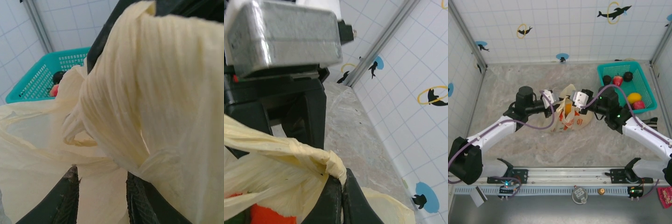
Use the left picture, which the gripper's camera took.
[request] Move the end effector until it points at the bunched handle located at (147, 93) — how far in each direction, sideways and vertical?
a) right 13 millimetres / up 54 millimetres
b) right 13 millimetres / down 54 millimetres
[reply] a) right 13 millimetres / up 54 millimetres
